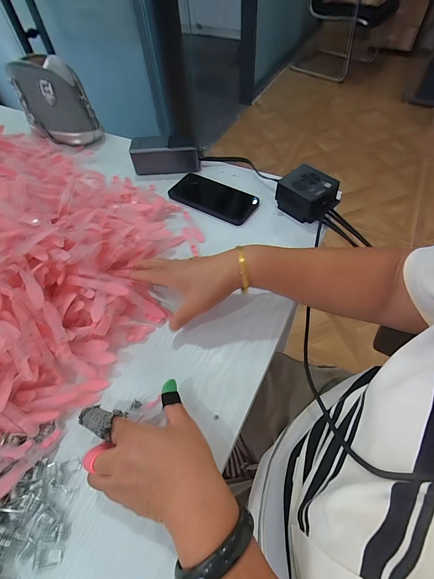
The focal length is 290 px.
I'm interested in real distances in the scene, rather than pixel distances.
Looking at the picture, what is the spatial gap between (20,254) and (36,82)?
0.460 metres

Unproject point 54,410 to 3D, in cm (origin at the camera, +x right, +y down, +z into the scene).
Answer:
(-17.9, 13.5, 32.6)

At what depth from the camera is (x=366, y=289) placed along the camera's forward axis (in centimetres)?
32.8

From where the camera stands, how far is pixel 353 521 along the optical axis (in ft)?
0.622

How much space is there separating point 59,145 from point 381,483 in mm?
806

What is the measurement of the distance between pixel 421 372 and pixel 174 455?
0.717 feet

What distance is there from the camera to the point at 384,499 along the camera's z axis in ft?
0.605

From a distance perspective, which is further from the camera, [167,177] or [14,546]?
[167,177]

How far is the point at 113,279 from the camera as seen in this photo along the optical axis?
0.401m

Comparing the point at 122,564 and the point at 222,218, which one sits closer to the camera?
the point at 122,564

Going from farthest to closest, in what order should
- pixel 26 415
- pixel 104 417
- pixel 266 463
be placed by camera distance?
pixel 266 463 > pixel 26 415 > pixel 104 417

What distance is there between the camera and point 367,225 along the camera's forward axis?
169.9 cm

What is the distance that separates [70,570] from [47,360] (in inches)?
7.90

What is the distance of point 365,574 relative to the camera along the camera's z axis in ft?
0.525

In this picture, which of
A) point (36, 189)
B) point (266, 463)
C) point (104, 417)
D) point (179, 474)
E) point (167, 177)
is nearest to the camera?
point (179, 474)

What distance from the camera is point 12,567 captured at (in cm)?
25.5

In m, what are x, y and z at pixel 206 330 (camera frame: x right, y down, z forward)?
(-0.013, 0.055, 0.384)

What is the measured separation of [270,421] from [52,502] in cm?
30.4

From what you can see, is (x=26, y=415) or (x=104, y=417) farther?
(x=26, y=415)

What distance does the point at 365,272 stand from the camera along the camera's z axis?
1.061 feet

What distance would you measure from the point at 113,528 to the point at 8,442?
0.138 m

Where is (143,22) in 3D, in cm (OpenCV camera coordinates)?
(-26.7, -97.8, 115.0)

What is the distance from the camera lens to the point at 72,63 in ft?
5.512
